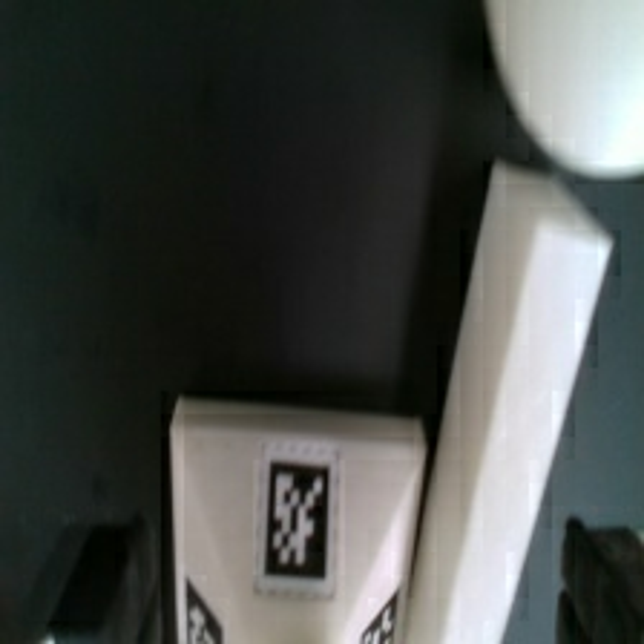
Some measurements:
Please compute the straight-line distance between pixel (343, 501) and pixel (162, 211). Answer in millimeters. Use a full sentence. Pixel (343, 501) and pixel (162, 211) sit about 79 mm from each other.
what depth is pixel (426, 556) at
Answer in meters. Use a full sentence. The depth of pixel (426, 556) is 0.162 m.
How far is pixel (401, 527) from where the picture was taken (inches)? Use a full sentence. Pixel (401, 527) sits 6.3 in from the camera.
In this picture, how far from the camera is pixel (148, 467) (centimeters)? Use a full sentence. Pixel (148, 467) has a depth from the camera of 16.4 cm.
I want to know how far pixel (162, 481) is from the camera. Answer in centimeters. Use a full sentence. Pixel (162, 481) lies at roughly 16.6 cm from the camera.
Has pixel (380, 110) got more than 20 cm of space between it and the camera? no
